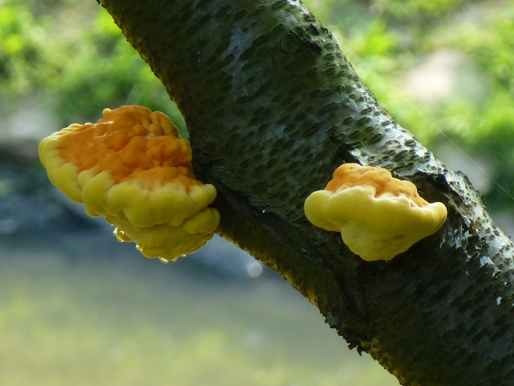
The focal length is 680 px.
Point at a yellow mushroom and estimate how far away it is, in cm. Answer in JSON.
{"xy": [134, 180], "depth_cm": 49.8}
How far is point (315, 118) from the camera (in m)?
0.49
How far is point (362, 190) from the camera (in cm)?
43.3
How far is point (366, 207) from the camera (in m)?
0.43
